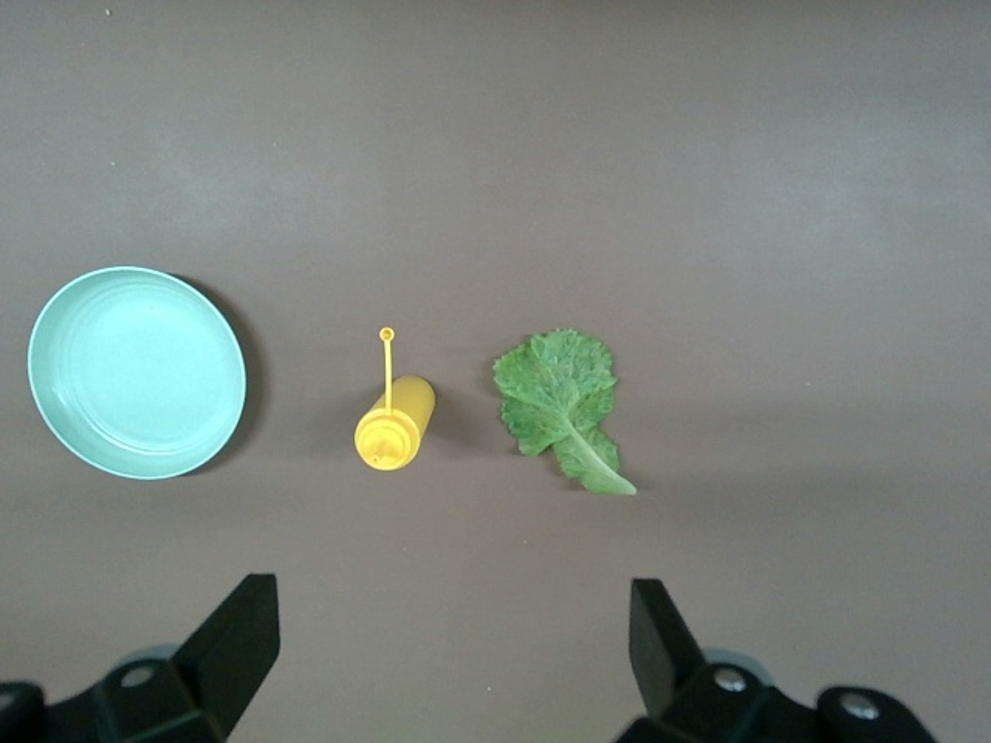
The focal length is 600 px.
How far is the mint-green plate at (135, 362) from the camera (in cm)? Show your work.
Real size ≈ 19.9 cm
Edges: (56, 292), (216, 452)
Size in pixels = sqrt((216 - 56)^2 + (452 - 292)^2) = 226 px
Depth = focal length * real size / size in pixels = 600 * 19.9 / 226 = 52.8 cm
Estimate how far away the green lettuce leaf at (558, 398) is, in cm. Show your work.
Real size ≈ 13.9 cm
Edges: (547, 333), (573, 478)
Size in pixels = sqrt((573 - 547)^2 + (478 - 333)^2) = 147 px
Depth = focal length * real size / size in pixels = 600 * 13.9 / 147 = 56.7 cm
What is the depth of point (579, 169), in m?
0.54
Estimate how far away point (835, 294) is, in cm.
55.7
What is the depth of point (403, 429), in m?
0.42
